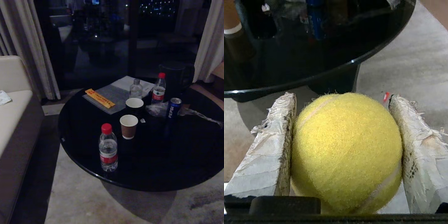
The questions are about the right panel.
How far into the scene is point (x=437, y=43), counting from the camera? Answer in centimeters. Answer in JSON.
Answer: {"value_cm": 114.9}
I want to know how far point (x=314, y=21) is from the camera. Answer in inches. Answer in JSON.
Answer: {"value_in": 21.8}
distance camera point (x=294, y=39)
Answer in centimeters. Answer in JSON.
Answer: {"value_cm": 50.9}
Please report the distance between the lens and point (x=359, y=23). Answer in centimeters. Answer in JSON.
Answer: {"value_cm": 53.3}
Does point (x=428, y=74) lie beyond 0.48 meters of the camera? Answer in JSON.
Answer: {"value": true}
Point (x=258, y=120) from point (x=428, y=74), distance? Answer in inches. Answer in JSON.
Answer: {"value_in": 33.4}
